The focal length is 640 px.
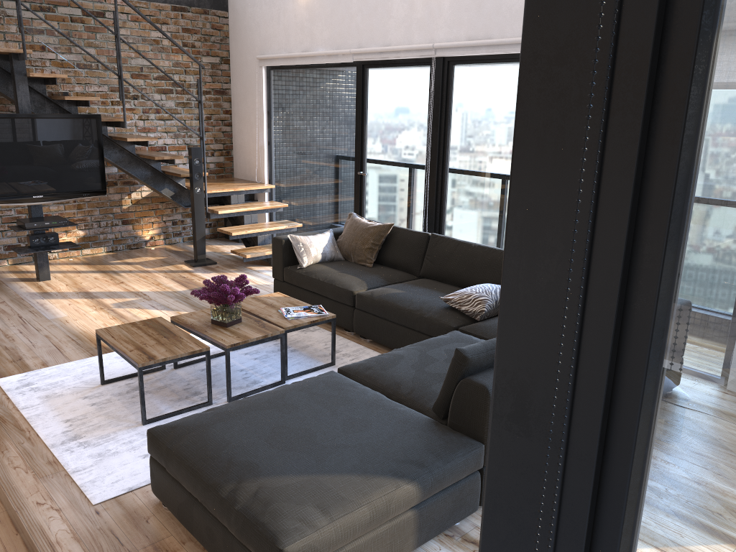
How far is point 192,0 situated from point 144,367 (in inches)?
210

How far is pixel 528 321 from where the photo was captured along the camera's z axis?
0.68 meters

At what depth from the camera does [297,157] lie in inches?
276

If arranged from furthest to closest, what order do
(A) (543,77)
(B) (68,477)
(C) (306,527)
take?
(B) (68,477)
(C) (306,527)
(A) (543,77)

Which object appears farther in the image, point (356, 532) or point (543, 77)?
point (356, 532)

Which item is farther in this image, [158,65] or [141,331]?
[158,65]

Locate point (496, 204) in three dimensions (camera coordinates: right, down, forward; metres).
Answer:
(1.04, -0.66, 5.16)

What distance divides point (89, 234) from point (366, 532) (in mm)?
5766

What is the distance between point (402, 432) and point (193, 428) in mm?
854

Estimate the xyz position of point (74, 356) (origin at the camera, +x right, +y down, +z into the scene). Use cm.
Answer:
(-196, 47, 425)

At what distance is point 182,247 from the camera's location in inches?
293

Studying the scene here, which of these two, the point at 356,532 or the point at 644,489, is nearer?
the point at 644,489

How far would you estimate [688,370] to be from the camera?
1.97 ft

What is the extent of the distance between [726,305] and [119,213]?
23.9 ft

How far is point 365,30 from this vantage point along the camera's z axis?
5.82m

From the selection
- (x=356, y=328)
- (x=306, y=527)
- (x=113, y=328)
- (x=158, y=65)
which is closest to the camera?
(x=306, y=527)

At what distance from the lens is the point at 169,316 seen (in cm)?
507

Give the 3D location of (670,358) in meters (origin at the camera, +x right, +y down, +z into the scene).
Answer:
(0.29, 0.07, 0.61)

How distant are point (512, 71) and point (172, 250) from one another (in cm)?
431

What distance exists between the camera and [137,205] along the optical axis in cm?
722

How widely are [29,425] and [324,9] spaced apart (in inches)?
183

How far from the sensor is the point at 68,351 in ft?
14.2

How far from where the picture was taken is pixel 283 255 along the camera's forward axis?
17.2 ft
